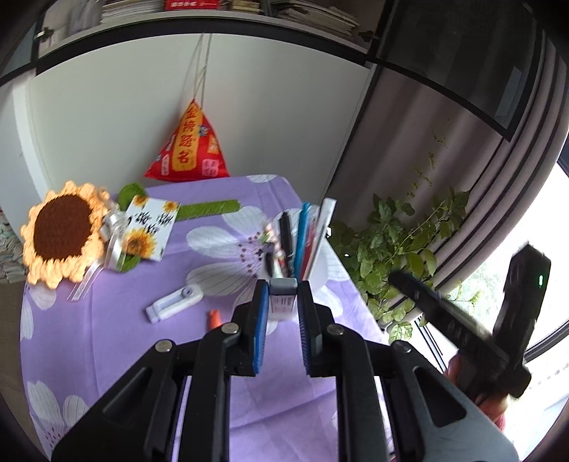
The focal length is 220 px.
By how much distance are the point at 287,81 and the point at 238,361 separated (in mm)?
646

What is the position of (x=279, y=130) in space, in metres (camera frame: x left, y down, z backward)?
(0.020, -0.317, -0.633)

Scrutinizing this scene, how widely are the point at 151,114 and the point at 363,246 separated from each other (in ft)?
2.129

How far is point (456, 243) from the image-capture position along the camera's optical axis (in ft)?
1.697

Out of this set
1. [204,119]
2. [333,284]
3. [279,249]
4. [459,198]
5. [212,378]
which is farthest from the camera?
[459,198]

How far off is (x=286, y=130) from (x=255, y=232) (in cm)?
43.1

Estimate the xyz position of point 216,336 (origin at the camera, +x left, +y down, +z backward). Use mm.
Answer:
(26, 39, -72)

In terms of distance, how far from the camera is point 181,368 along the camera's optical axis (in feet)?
0.208

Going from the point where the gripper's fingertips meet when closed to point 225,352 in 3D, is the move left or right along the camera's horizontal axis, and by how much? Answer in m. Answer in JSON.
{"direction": "left", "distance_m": 0.021}

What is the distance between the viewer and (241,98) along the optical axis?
50.2 cm

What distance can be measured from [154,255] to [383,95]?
845mm

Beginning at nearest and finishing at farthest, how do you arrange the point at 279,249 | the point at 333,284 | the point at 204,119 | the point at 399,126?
the point at 279,249 → the point at 333,284 → the point at 204,119 → the point at 399,126

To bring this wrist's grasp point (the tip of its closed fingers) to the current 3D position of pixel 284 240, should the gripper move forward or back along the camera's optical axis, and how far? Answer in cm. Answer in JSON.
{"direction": "forward", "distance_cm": 10.8}

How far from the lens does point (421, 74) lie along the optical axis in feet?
1.358

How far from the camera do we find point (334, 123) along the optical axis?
692 millimetres

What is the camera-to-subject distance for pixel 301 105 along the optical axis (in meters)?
0.588

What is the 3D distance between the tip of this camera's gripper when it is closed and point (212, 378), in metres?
0.082

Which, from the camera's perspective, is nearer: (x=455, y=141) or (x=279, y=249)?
(x=279, y=249)

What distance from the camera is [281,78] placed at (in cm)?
49.7

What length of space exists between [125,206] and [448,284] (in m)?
0.875

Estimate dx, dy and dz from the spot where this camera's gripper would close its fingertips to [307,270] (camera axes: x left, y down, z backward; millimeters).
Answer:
(-25, 10, -116)

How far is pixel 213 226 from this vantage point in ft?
1.146

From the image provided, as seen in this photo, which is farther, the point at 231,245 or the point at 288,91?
the point at 288,91

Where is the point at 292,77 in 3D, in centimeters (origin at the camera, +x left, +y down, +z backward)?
(-1.9, -43.6, -50.4)

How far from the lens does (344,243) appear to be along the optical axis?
0.650 meters

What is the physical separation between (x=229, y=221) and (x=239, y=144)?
349 mm

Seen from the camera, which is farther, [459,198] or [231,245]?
[459,198]
